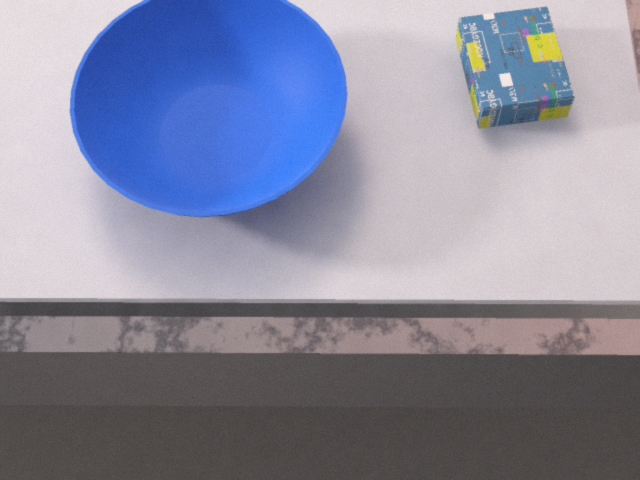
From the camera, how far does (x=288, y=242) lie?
69.2 cm

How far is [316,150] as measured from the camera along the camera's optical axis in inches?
26.96

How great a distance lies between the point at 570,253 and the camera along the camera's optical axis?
0.686 metres

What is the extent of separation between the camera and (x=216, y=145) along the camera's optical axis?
72.2 cm

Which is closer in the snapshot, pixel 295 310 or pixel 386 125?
pixel 295 310

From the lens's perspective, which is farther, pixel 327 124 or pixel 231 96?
pixel 231 96

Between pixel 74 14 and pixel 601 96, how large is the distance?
40.1 centimetres

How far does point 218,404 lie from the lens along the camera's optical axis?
0.362 metres

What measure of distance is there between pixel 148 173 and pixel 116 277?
0.076 m

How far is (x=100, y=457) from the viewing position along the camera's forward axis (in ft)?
1.417

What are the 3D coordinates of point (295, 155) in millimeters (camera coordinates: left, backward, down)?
(17, -705, -59)

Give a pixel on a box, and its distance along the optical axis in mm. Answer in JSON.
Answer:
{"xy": [513, 67], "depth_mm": 720}

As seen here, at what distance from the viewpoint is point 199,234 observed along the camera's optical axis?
2.283ft

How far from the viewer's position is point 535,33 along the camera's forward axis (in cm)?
73.3

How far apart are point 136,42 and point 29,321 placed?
690mm

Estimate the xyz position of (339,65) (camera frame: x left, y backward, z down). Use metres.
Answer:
(-0.013, -0.691, -0.119)

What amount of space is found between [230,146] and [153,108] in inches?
2.55
